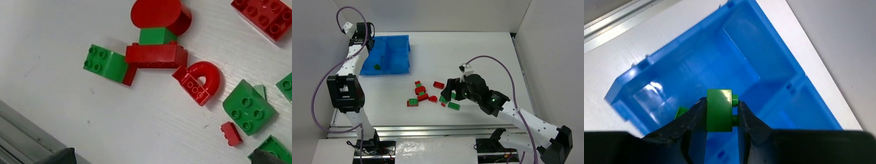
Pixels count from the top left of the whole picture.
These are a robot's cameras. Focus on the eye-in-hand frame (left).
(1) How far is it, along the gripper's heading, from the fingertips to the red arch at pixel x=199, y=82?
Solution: 16.7 cm
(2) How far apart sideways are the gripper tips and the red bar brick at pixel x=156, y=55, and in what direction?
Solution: 1.5 cm left
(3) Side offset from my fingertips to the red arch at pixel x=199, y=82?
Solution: 3.2 cm right
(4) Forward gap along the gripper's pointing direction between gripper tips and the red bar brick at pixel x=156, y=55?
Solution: 18.3 cm
